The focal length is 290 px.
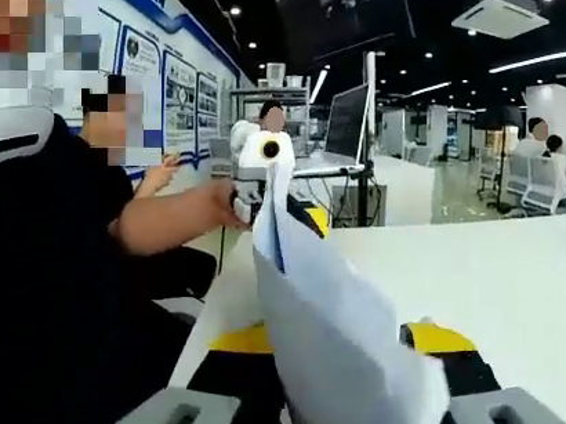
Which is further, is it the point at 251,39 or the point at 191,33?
the point at 251,39

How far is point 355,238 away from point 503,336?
1.387ft

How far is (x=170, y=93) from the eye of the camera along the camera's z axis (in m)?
2.714

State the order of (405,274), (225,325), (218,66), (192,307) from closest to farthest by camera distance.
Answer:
(225,325) → (405,274) → (192,307) → (218,66)

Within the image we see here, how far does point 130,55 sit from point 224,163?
2.264 meters

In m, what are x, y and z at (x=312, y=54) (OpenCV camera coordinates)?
(0.087, -0.570, 0.944)

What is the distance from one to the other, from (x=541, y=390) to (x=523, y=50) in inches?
208.19

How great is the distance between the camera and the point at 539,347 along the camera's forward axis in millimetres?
218

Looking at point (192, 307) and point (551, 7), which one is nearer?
point (192, 307)

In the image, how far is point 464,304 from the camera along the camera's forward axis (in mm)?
347

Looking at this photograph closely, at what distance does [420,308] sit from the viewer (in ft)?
1.174

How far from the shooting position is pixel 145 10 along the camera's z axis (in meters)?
1.871

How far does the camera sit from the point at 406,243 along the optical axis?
0.599 m

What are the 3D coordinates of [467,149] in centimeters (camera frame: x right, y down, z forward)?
(331.6, -112.7, 443.4)

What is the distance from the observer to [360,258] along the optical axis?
54.0 centimetres

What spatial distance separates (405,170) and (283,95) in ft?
11.612

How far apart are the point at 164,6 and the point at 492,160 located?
496.8cm

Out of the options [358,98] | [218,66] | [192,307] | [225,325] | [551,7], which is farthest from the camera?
[218,66]

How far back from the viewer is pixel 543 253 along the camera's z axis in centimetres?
45.0

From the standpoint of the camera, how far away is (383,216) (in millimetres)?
2062

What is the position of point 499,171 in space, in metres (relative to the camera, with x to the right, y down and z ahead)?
(3.299, -0.597, 3.554)

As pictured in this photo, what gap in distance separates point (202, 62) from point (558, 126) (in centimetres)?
650.5

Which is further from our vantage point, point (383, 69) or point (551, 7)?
point (383, 69)
